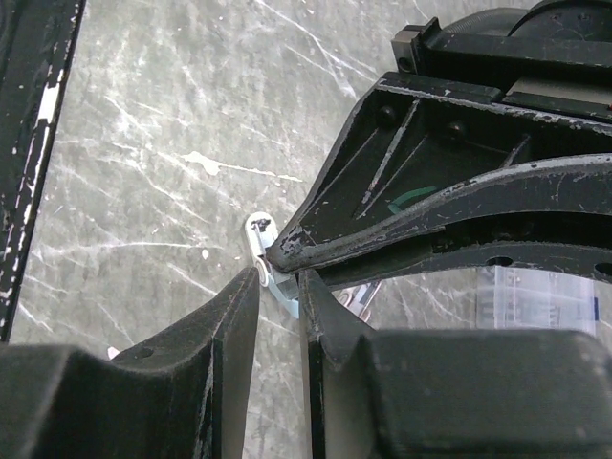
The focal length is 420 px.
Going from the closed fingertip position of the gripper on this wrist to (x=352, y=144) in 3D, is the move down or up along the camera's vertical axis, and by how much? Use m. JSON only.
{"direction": "up", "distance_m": 0.050}

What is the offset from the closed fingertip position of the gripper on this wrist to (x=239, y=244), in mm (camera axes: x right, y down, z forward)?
(-50, -5, 226)

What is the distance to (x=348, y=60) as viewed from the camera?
456 millimetres

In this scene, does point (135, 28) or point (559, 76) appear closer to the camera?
point (559, 76)

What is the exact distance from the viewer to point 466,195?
0.412 ft

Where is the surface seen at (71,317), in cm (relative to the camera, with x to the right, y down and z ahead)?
(-18.2, 6.8, 31.4)

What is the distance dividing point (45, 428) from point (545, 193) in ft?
0.421

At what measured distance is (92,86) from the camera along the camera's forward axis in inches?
13.70

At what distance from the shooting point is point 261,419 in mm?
357

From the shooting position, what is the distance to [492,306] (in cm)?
43.5

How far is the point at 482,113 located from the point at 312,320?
0.285ft

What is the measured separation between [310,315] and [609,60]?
10.9cm

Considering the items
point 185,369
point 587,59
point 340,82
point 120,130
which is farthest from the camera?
point 340,82

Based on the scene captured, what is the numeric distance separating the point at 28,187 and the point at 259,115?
20.9 cm

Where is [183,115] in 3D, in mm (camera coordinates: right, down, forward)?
(-112, -104, 374)

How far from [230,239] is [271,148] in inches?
3.88

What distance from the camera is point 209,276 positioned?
360 mm

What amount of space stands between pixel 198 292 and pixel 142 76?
0.199 meters

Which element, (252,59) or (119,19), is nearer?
(119,19)

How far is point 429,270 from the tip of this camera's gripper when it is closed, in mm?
57

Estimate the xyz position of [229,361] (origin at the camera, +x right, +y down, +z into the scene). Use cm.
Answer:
(-1.6, 2.8, 8.8)

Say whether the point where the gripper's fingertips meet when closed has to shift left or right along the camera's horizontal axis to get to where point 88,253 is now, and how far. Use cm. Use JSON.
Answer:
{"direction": "left", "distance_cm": 16.4}

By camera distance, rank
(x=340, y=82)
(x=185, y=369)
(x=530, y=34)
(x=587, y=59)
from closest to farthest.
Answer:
(x=185, y=369)
(x=587, y=59)
(x=530, y=34)
(x=340, y=82)

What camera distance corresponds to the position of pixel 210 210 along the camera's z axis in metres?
0.370

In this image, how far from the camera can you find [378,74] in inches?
18.46

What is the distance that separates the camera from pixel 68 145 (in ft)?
1.093

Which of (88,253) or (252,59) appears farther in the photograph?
(252,59)
